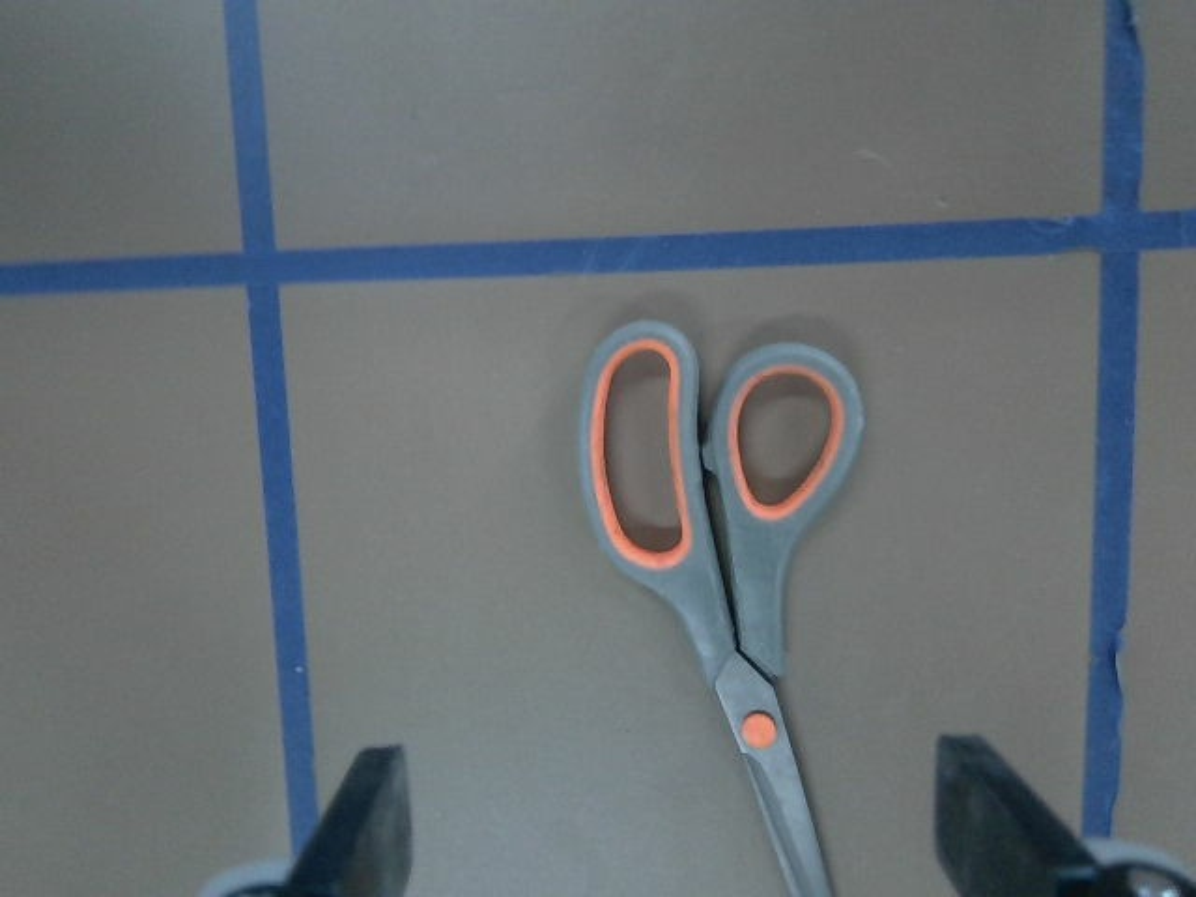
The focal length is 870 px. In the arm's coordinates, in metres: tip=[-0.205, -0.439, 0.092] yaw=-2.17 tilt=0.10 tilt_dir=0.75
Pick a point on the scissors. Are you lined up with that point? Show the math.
Scissors: pixel (740, 654)
Going straight down, the gripper lands at: (677, 621)
Offset right in the image ≈ 0.018 m
Offset up in the image ≈ -0.011 m
Image right, in the arm's axes = (cos(yaw), sin(yaw)) = (cos(-2.17), sin(-2.17)) = (-0.564, -0.826)
Image up, in the arm's axes = (-sin(yaw), cos(yaw)) = (0.826, -0.564)
Move = offset right · image right + offset up · image up = 0.018 · (-0.564, -0.826) + (-0.011) · (0.826, -0.564) = (-0.019, -0.009) m
Goal = tip + move = (-0.205, -0.439) + (-0.019, -0.009) = (-0.224, -0.448) m
Distance to move = √((-0.019)² + (-0.009)²) = 0.021 m
Lined up (within 0.02 m)? 0.021 ≥ 0.02, so no
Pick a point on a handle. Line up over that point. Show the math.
Handle: pixel (683, 574)
Going straight down, the gripper lands at: (677, 621)
Offset right in the image ≈ 0.001 m
Offset up in the image ≈ 0.014 m
Image right, in the arm's axes = (cos(yaw), sin(yaw)) = (cos(-2.17), sin(-2.17)) = (-0.564, -0.826)
Image up, in the arm's axes = (-sin(yaw), cos(yaw)) = (0.826, -0.564)
Move = offset right · image right + offset up · image up = 0.001 · (-0.564, -0.826) + 0.014 · (0.826, -0.564) = (0.011, -0.009) m
Goal = tip + move = (-0.205, -0.439) + (0.011, -0.009) = (-0.194, -0.448) m
Distance to move = √(0.011² + (-0.009)²) = 0.014 m
Lined up to begin with (within 0.02 m)? 0.014 < 0.02, so yes
